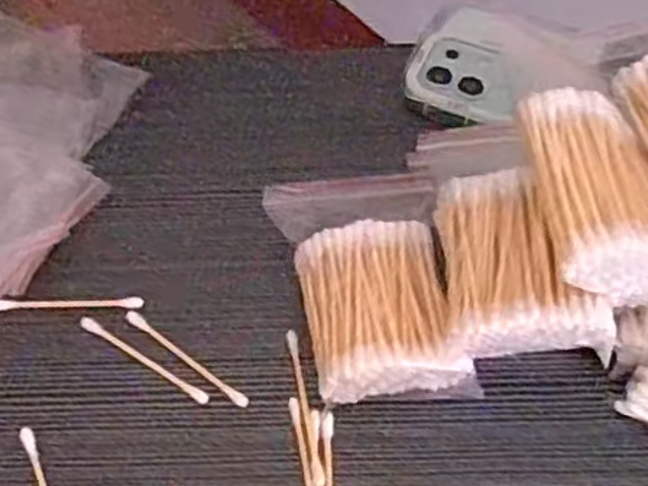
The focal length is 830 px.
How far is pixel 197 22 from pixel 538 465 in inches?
36.88

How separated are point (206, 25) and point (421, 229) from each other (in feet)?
2.860

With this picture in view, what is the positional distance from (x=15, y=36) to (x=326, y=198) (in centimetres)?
21.5

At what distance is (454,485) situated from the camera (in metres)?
0.346

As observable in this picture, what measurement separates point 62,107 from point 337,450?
0.231 metres

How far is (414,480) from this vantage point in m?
0.347

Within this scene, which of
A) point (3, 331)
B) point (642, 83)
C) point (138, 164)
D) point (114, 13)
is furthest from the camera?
point (114, 13)

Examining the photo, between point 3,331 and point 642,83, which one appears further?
point 3,331

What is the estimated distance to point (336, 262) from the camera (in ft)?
1.165

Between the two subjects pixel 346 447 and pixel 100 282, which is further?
pixel 100 282

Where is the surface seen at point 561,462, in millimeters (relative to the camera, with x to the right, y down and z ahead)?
(99, 91, 347)

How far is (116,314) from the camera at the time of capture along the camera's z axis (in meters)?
0.378

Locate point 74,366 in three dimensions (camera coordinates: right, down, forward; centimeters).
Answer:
(-11.1, 5.5, 36.4)

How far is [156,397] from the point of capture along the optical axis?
360 millimetres

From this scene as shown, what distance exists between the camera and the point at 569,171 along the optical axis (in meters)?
0.293

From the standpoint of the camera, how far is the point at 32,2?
3.757 ft

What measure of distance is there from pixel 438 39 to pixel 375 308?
0.175 metres

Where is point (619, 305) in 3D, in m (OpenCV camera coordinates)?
(0.123, 0.026, 0.349)

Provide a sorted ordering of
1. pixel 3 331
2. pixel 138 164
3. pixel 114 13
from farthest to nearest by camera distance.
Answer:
pixel 114 13
pixel 138 164
pixel 3 331

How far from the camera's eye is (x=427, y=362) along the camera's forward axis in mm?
330

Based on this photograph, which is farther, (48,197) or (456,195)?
(48,197)

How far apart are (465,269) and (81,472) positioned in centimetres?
18.0

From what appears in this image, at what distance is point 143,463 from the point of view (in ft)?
1.146
